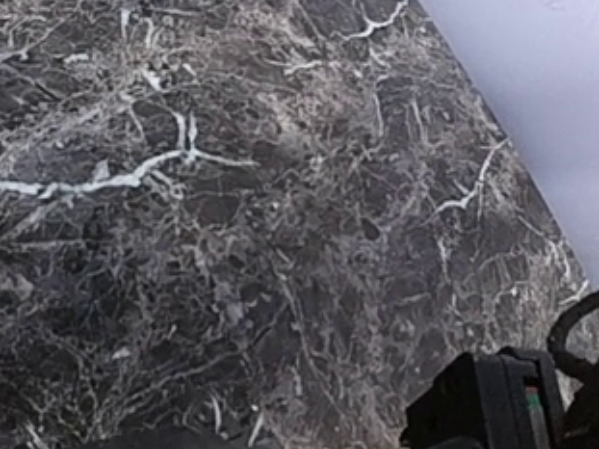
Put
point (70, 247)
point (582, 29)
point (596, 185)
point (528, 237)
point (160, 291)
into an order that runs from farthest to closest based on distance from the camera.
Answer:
1. point (596, 185)
2. point (582, 29)
3. point (528, 237)
4. point (160, 291)
5. point (70, 247)

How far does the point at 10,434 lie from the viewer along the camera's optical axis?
9.04 inches

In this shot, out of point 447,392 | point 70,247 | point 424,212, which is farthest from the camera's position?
point 424,212

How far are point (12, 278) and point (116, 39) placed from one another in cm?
16.0

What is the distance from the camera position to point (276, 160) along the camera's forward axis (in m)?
0.397

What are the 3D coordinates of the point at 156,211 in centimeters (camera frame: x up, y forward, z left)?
(0.7, 32.2, 7.1)

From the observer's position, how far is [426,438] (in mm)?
175

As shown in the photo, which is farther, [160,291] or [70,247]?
[160,291]

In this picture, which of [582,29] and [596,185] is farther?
[596,185]

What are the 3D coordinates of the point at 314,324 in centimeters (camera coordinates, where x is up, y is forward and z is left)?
(-5.5, 36.2, -0.9)

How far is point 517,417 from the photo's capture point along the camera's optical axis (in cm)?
14.7

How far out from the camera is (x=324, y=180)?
1.378 ft

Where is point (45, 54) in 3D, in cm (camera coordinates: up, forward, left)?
(8.7, 31.4, 12.9)

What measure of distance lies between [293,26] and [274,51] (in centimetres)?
4.3

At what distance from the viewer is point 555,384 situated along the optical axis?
158mm

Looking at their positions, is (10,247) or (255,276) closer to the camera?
(10,247)

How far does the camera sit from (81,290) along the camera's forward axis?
0.908 ft

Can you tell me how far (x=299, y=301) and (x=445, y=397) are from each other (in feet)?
0.667

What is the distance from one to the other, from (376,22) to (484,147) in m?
0.152

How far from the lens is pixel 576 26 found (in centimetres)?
63.8

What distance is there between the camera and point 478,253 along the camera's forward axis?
1.676 ft

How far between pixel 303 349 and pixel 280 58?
0.669ft

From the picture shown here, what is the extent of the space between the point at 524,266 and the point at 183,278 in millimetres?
350
